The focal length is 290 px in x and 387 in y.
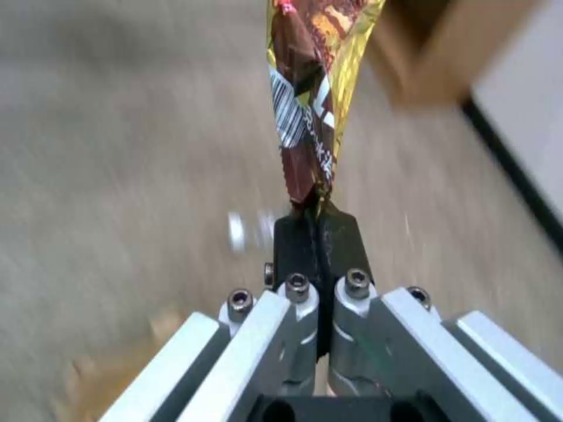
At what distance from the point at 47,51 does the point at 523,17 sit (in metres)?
1.005

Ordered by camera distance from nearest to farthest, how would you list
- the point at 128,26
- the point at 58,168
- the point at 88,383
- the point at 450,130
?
the point at 88,383
the point at 58,168
the point at 128,26
the point at 450,130

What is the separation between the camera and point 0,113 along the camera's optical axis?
43.6 cm

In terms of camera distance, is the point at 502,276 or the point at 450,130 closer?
the point at 502,276

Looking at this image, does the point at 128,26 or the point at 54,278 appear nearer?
the point at 54,278

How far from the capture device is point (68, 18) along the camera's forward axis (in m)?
0.567

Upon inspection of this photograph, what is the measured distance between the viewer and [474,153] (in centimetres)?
88.3

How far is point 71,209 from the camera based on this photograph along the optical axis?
41.0 centimetres

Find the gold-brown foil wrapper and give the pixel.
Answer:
(311, 99)

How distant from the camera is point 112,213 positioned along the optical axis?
1.402ft

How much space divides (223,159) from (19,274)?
1.042 ft

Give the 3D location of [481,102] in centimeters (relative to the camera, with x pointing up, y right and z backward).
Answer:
(25.8, 62.1, -88.4)

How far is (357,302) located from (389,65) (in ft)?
2.714

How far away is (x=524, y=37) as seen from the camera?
2.534 feet

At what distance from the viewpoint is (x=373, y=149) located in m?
0.717

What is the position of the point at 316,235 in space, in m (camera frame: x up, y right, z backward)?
(-0.007, 0.015, -0.119)

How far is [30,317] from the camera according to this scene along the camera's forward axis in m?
0.340

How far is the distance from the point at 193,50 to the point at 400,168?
0.545m
